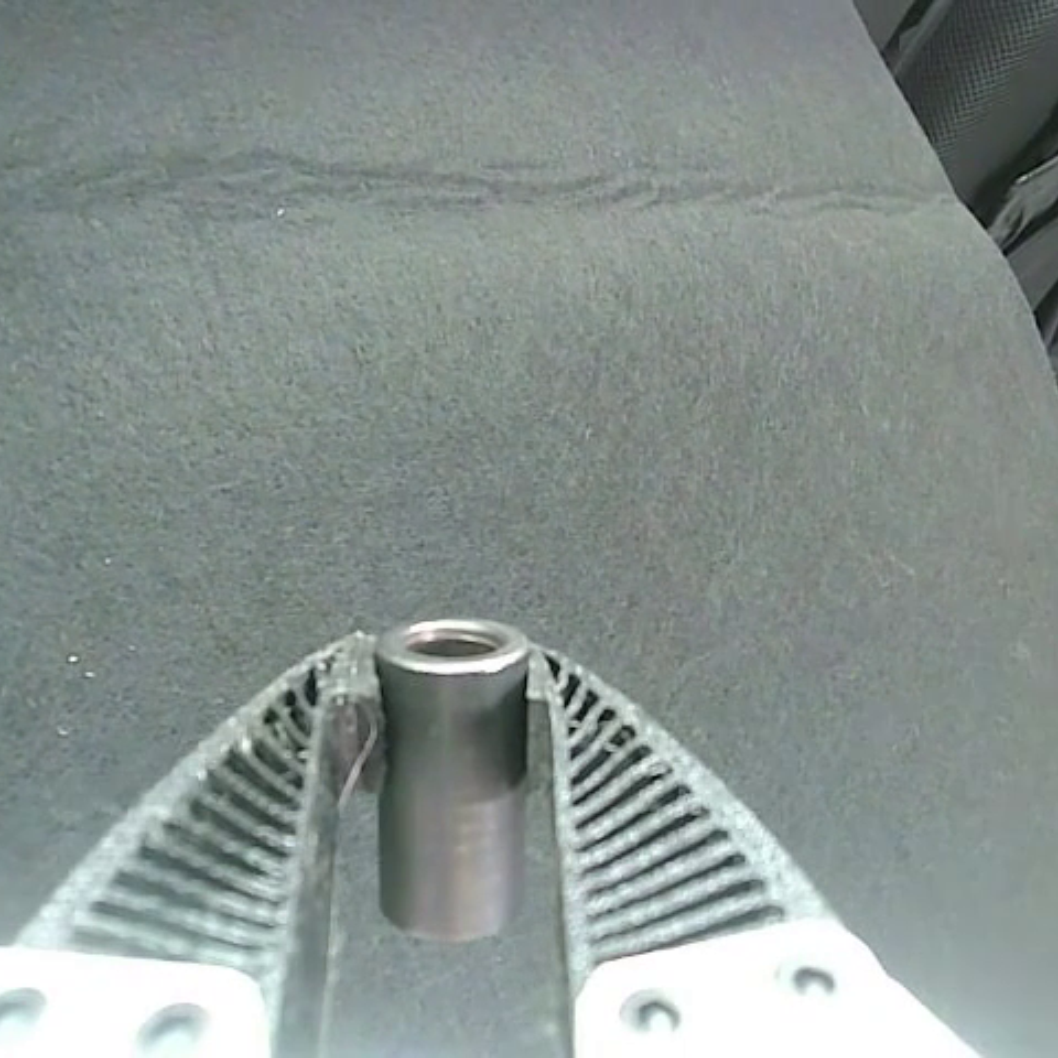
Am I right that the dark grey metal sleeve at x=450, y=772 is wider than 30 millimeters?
no
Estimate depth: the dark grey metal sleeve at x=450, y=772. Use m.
That's 0.125 meters.
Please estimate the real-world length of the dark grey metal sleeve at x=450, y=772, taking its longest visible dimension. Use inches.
It's 1.6 inches long.
